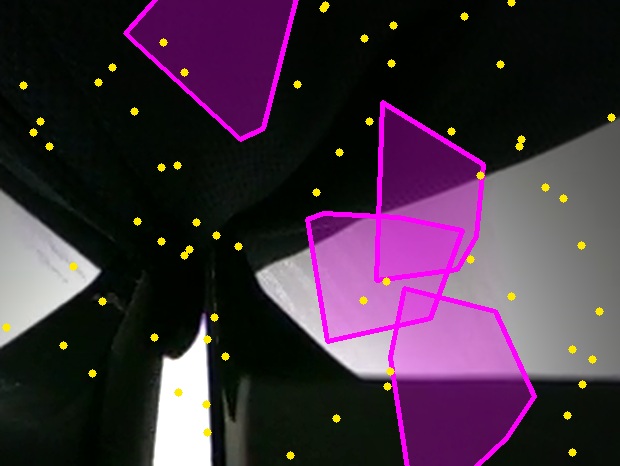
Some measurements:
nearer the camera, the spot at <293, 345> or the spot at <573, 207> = The spot at <293, 345>
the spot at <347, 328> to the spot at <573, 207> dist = 0.054 m
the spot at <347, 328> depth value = 0.181 m
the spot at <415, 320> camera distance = 0.184 m
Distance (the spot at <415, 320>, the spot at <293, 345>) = 0.097 m
